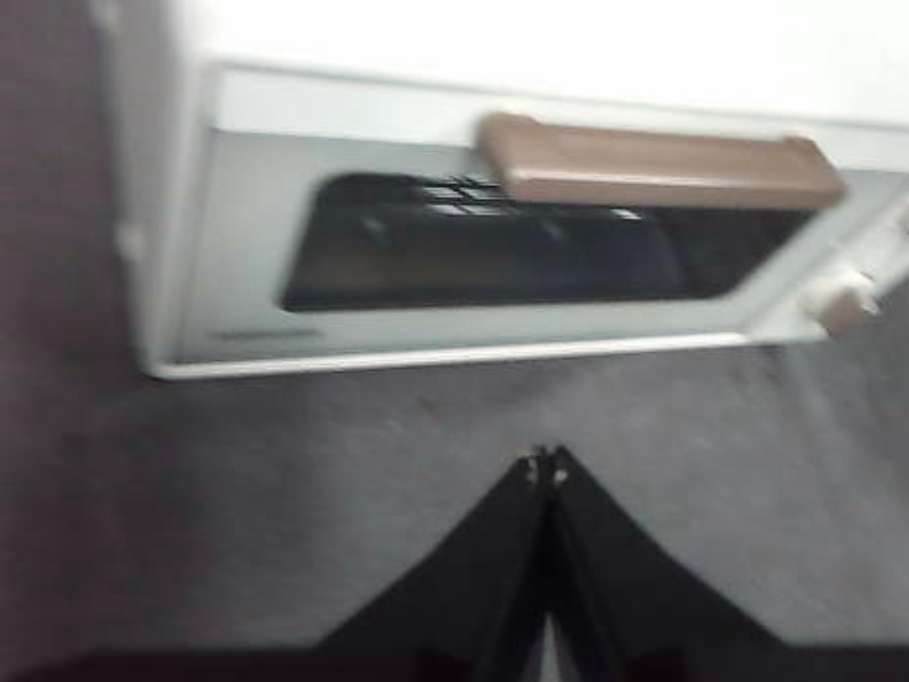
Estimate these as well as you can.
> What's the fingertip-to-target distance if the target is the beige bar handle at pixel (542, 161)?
~15 centimeters
